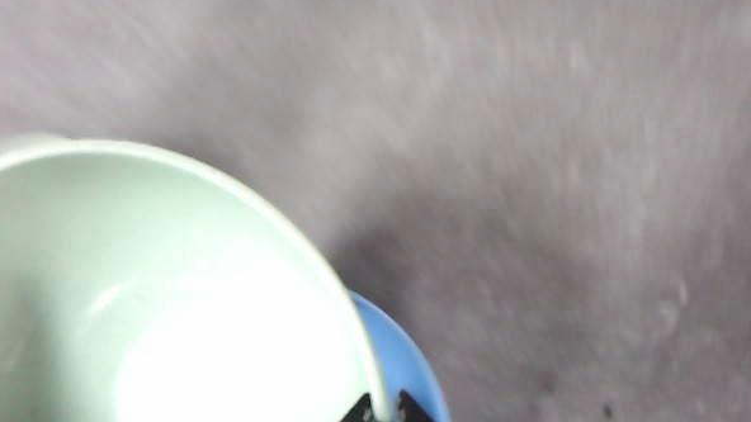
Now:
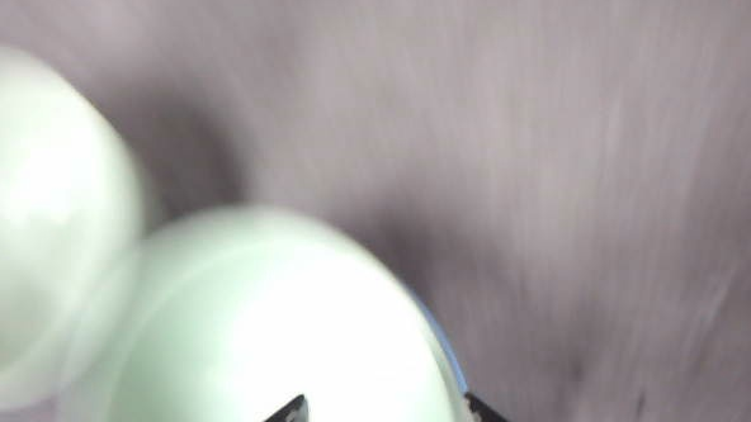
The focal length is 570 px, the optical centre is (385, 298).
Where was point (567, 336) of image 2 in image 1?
[540, 351]
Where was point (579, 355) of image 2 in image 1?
[550, 369]
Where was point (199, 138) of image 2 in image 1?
hidden
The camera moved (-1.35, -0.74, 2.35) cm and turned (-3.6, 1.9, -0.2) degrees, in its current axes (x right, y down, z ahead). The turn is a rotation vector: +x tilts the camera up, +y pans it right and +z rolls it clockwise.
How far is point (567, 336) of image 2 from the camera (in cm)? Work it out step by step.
In image 1: (540, 351)
Lens distortion: small
Without the rotation = (540, 351) rotated by (3.6, -1.9, 0.2) degrees = (519, 315)
Parallax in x = 519 - 567 = -48 px
Pixels from centre = 519 - 385 = 134 px
Depth = (focal length × move right - pixels from centre × move ahead) / parallax = (570 × (-1.35) - 134 × 2.35) / (-48) = (-769.5 - 314.9) / (-48) = -1084.4 / (-48) = 22.6 cm
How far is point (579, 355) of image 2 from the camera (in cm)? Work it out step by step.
In image 1: (550, 369)
Lens distortion: small
Without the rotation = (550, 369) rotated by (3.6, -1.9, 0.2) degrees = (529, 333)
Parallax in x = 529 - 579 = -50 px
Pixels from centre = 529 - 385 = 144 px
Depth = (focal length × move right - pixels from centre × move ahead) / parallax = (570 × (-1.35) - 144 × 2.35) / (-50) = (-769.5 - 338.4) / (-50) = -1107.9 / (-50) = 22.2 cm
